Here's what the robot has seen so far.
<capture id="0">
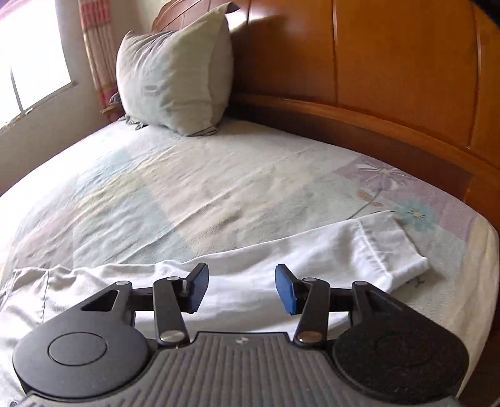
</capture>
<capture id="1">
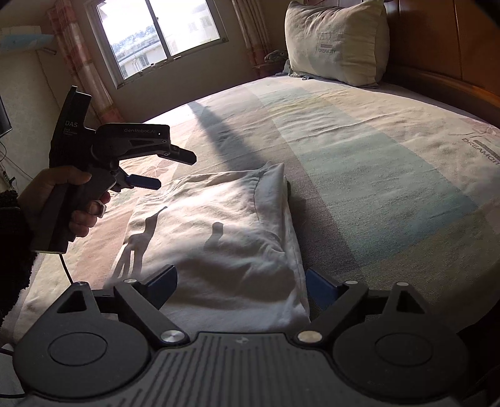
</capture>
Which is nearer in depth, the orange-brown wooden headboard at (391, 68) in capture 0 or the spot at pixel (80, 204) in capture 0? orange-brown wooden headboard at (391, 68) in capture 0
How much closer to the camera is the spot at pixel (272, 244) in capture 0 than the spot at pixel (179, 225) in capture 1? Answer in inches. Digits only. 2
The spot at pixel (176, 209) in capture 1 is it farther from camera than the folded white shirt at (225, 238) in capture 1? yep
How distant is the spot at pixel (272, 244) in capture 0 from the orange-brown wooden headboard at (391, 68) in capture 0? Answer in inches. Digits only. 13
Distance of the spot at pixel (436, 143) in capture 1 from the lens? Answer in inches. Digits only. 11
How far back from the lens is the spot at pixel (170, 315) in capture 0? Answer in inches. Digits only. 3
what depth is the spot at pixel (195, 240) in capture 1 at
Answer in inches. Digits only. 10
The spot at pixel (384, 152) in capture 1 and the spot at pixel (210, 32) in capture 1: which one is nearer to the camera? spot at pixel (384, 152) in capture 1
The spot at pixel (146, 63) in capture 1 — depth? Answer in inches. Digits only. 85
